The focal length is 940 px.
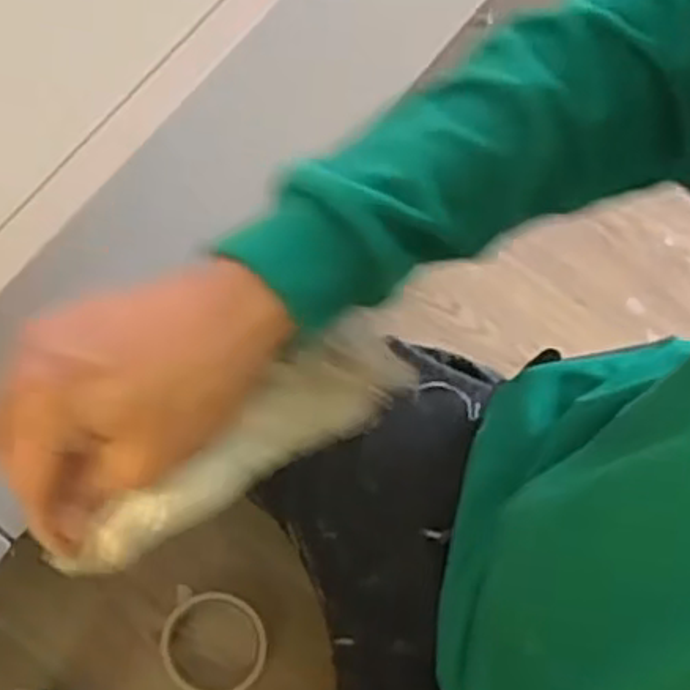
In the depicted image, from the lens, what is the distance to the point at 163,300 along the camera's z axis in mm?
334

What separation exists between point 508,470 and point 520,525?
0.075m

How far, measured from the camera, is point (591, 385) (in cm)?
59.4

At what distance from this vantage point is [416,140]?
14.10 inches

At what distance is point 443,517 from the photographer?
1.994ft

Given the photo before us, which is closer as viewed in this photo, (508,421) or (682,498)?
(682,498)

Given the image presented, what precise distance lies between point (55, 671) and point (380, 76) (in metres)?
0.587

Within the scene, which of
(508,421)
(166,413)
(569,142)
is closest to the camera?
(166,413)

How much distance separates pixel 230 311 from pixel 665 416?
17.6cm

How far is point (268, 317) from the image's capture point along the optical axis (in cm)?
33.7

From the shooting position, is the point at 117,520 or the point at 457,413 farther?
the point at 457,413

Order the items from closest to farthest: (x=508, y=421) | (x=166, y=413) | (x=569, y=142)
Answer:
1. (x=166, y=413)
2. (x=569, y=142)
3. (x=508, y=421)

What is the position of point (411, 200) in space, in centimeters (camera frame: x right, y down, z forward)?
(2.3, -5.0, 34.7)

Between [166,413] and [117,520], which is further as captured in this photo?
[117,520]

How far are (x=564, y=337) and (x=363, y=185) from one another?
0.675 metres

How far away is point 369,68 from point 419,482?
0.373m

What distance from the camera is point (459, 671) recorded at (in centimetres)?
50.3

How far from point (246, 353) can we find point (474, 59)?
5.91 inches

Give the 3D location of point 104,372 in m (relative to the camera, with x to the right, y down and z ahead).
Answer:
(-0.085, 0.009, 0.325)

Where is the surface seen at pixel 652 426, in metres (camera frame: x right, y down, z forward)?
(0.122, 0.033, 0.389)

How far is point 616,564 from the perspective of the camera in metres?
0.361

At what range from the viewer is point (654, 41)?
0.365 metres

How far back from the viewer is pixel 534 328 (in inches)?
38.72
